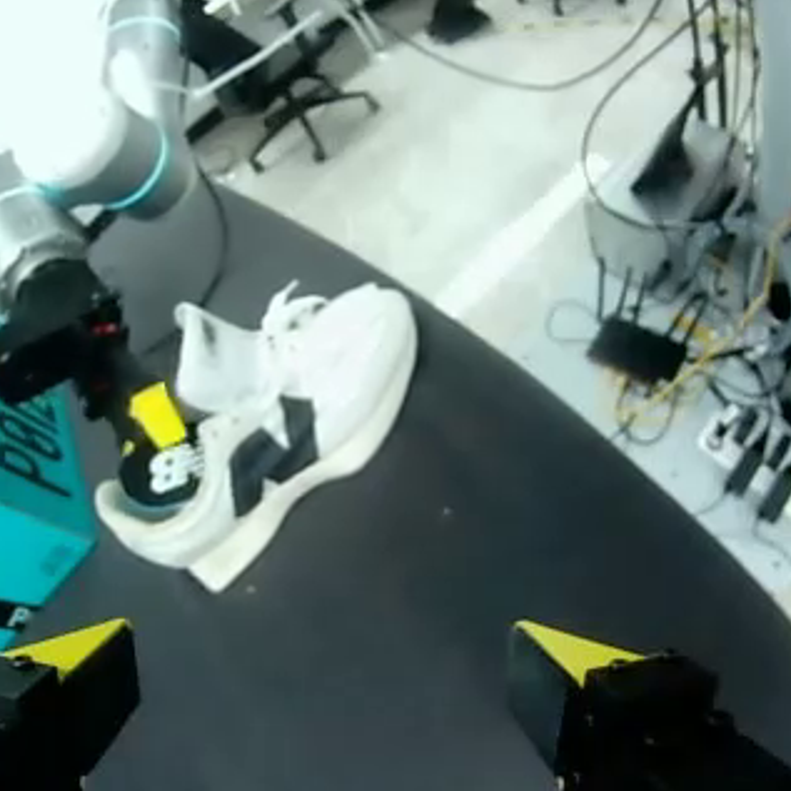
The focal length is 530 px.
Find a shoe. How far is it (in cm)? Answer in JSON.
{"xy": [300, 393], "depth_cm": 37.2}
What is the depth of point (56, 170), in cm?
36.7
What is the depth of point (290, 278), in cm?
55.5
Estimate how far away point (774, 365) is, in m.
0.773
